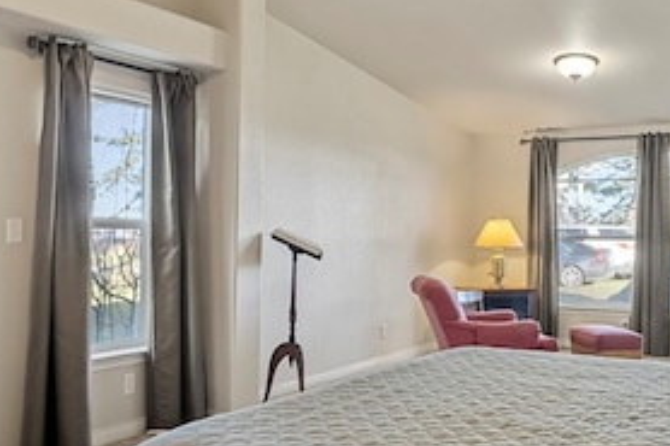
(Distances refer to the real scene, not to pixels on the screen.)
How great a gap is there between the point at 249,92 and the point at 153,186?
30.1 inches

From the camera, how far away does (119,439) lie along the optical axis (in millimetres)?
4161

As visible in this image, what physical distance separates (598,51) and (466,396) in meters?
3.88

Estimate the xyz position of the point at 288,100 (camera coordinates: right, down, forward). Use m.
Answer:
(-0.29, -0.86, 5.15)

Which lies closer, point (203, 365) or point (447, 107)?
point (203, 365)

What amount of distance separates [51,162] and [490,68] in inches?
130

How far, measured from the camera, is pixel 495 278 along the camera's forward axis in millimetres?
7021

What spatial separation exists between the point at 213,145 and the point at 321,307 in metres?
1.68

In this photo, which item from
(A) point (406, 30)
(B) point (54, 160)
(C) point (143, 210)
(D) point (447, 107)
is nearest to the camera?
(B) point (54, 160)

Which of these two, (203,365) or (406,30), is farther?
(406,30)

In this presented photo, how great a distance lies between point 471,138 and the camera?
751cm

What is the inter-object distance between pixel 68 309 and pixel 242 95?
1.49 m

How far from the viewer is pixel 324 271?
5513 mm

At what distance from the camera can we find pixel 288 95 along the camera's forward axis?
5153 mm

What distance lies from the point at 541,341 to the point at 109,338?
9.11ft

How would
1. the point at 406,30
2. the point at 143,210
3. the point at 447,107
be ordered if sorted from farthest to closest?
the point at 447,107, the point at 406,30, the point at 143,210

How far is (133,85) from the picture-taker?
427 cm

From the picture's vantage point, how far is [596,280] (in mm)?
6867

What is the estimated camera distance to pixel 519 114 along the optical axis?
21.8 feet

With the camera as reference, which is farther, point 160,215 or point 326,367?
point 326,367

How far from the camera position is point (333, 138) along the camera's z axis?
5607 mm

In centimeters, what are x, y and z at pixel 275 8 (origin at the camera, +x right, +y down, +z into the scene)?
(-35, -143, 495)

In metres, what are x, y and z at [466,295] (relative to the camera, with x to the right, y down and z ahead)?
(1.22, 0.66, 6.43)
